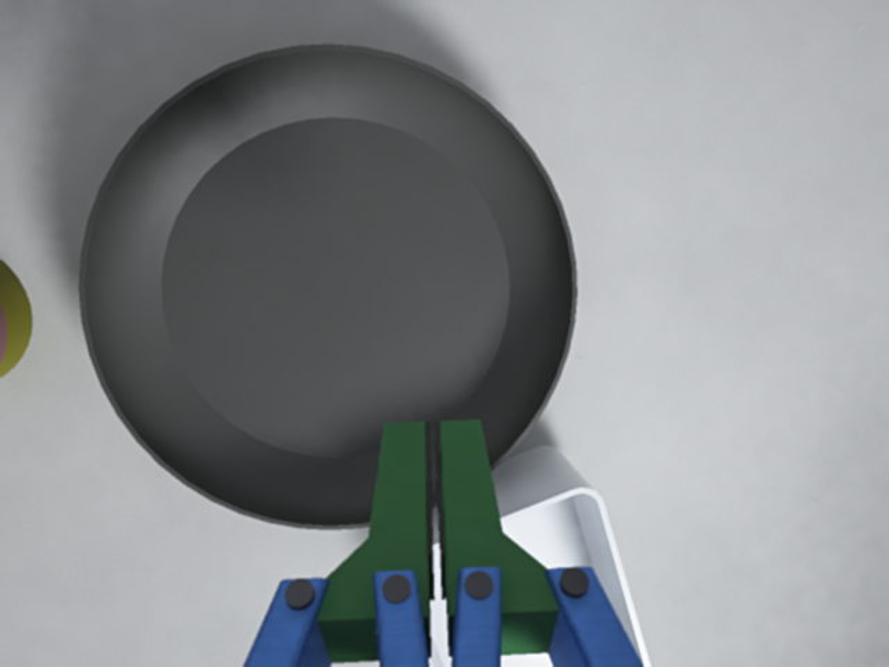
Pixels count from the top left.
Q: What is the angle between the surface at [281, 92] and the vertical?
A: 52 deg.
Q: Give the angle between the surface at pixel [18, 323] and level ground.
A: 90 deg.
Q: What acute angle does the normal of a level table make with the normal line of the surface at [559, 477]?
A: 90 deg.
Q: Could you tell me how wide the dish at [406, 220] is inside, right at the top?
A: 13 cm.
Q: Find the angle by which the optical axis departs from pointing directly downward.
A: 16 deg.
